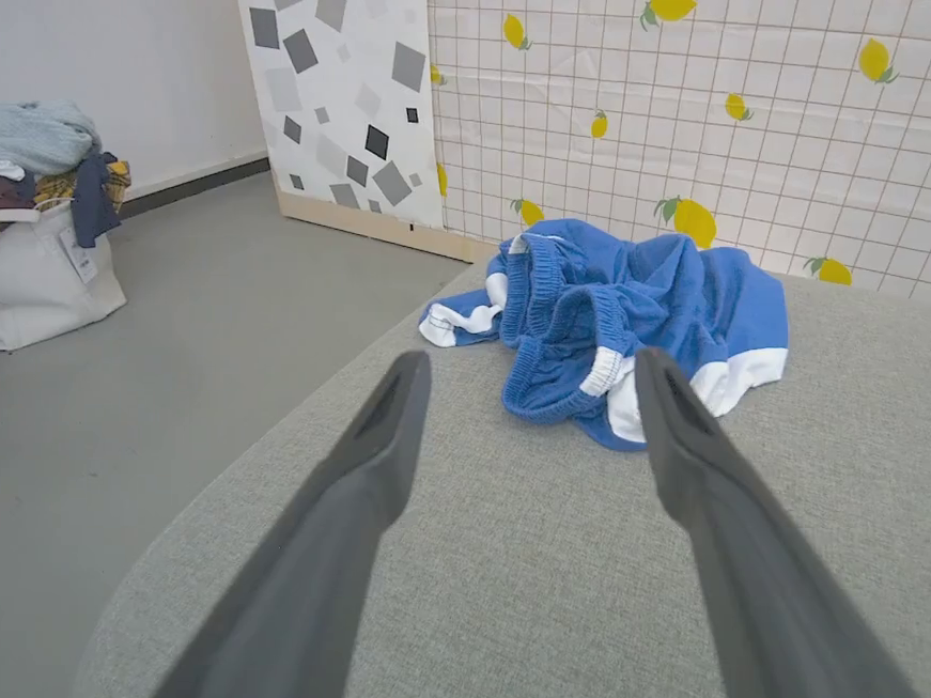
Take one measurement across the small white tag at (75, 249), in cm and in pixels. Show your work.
Actual size ≈ 11.2 cm
Endpoints: (65, 227), (91, 280)
Size in pixels = √((91 - 65)² + (280 - 227)²) = 59 px
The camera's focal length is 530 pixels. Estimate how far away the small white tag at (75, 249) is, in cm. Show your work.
Depth = focal length · actual size / size in pixels = 530 · 11.2 / 59 = 100.6 cm
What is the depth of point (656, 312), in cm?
32.1
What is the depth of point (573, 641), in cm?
21.4
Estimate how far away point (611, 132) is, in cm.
98.0
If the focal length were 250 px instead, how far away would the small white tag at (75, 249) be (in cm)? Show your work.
Depth = focal length · actual size / size in pixels = 250 · 11.2 / 59 = 47.5 cm
